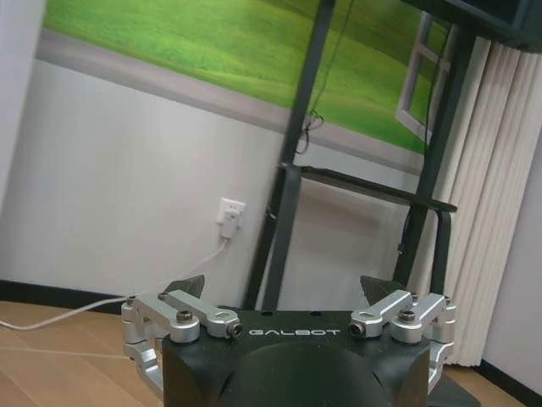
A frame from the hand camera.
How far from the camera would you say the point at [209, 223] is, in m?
1.070m
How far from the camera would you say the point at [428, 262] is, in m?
1.167m
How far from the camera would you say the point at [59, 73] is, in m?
0.902m
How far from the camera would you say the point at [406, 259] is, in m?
1.139m
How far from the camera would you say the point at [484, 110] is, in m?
1.146m
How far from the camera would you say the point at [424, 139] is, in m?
1.258m
